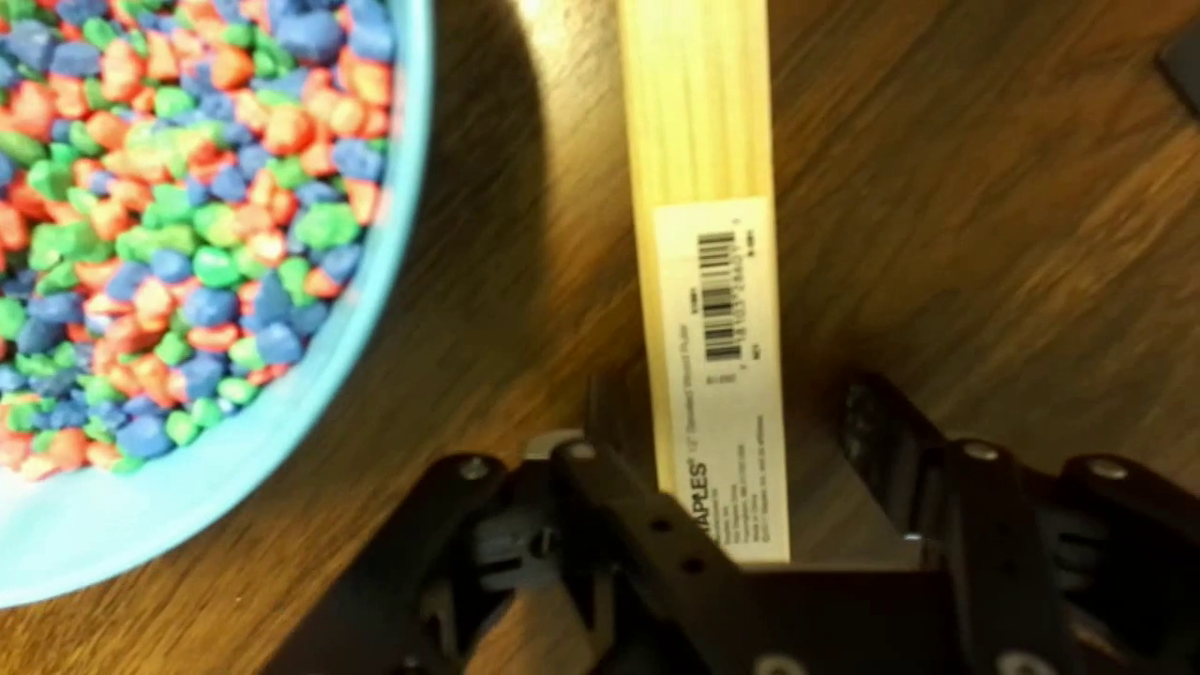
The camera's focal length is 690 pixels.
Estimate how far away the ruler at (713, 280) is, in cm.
15.6
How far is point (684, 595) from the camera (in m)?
0.08
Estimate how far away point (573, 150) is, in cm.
15.5
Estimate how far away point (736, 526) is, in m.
0.17
